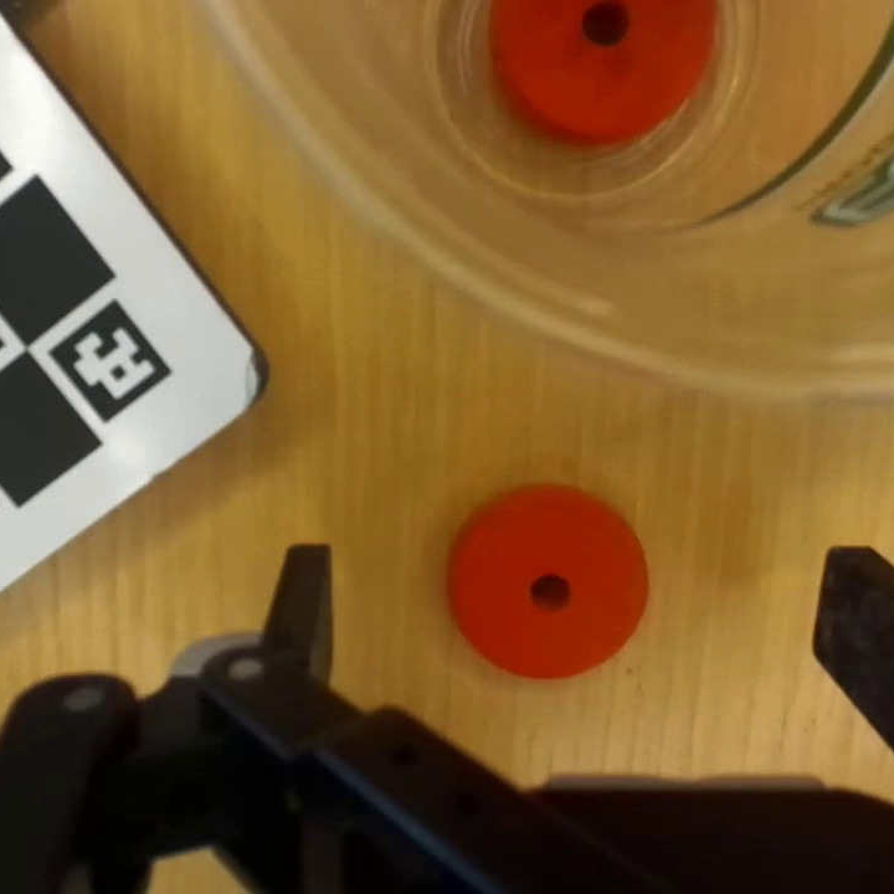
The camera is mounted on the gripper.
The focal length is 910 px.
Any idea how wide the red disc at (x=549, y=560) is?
3.6 centimetres.
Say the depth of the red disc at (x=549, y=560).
16.7 centimetres.
